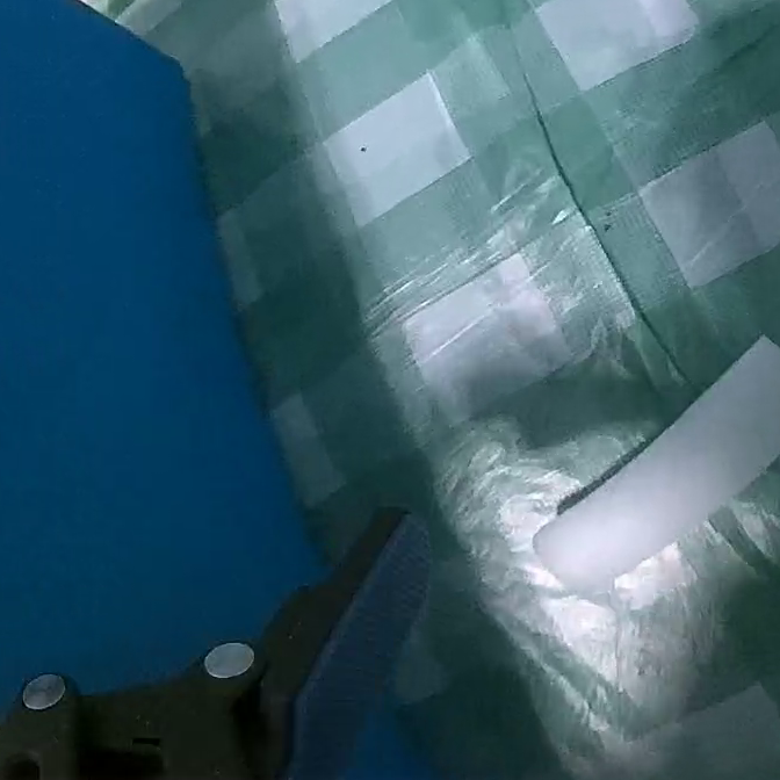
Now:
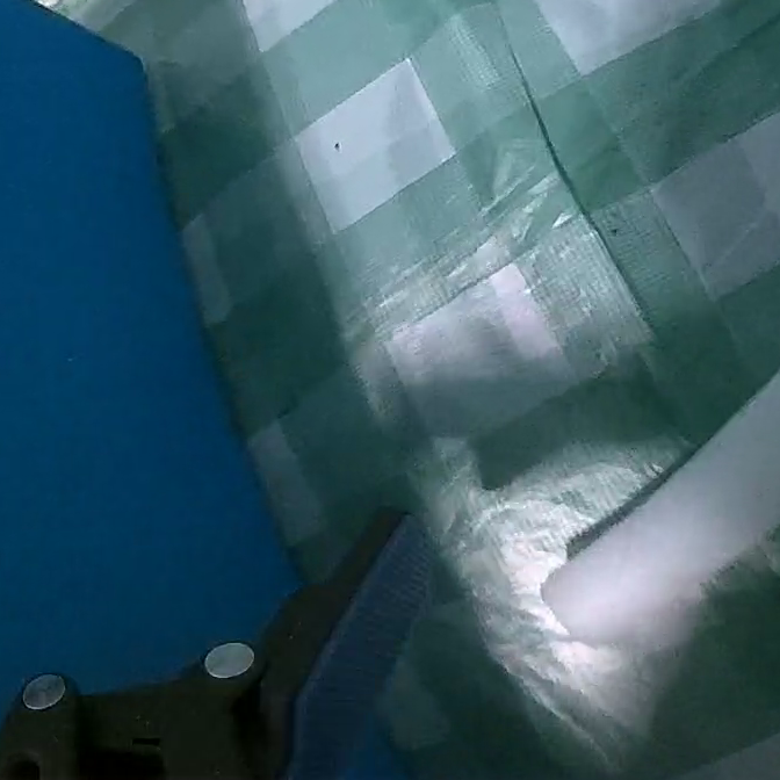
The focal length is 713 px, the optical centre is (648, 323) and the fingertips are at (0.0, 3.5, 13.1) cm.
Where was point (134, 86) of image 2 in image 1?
[177, 90]
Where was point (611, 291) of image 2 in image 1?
[603, 279]
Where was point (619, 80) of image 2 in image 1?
[615, 96]
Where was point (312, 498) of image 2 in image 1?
[331, 467]
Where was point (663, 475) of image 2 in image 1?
[644, 443]
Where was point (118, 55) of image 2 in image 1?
[163, 61]
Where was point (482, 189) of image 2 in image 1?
[493, 189]
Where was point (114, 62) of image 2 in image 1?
[159, 67]
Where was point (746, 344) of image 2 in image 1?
[721, 327]
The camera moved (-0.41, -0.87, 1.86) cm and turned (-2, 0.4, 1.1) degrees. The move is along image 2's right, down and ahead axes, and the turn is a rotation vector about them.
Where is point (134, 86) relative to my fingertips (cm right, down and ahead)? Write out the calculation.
Same point in image 1: (177, 90)
Lens distortion: too large to triangulate
Depth by eye ≈ 15.3 cm
Right of the camera ≈ -14.4 cm
Down from the camera ≈ -6.6 cm
From the fingertips = (right, down, depth) − fingertips = (-14.4, -6.6, 15.3) − (0.0, 3.5, 13.1) = (-14.4, -10.1, 2.2) cm
Is that point where the fingertips would close? no
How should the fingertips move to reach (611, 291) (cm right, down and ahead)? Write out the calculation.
Same point in image 1: (603, 279)
Lens distortion: small
Without the rotation = (603, 279) rotated by (2, -0.4, -1.1) degrees = (597, 255)
Disparity in y = 255 − 291 = -36 px
Pixels from centre = 255 − 323 = -68 px
Depth = (focal length × move down − pixels from centre × move ahead) / disparity = (713 × (-0.87) − (-68) × 1.86) / (-36) = (-620.31 − (-126.48)) / (-36) = -493.83 / (-36) = 13.7 cm
Right of the camera = (x − centre x) × depth / focal length = (611 − 648) × 13.7 / 713 = -0.7 cm
Down from the camera = (y − centre y) × depth / focal length = (291 − 323) × 13.7 / 713 = -0.6 cm
From the fingertips = (right, down, depth) − fingertips = (-0.7, -0.6, 13.7) − (0.0, 3.5, 13.1) = (-0.7, -4.1, 0.6) cm
Is that point where the fingertips would close? no
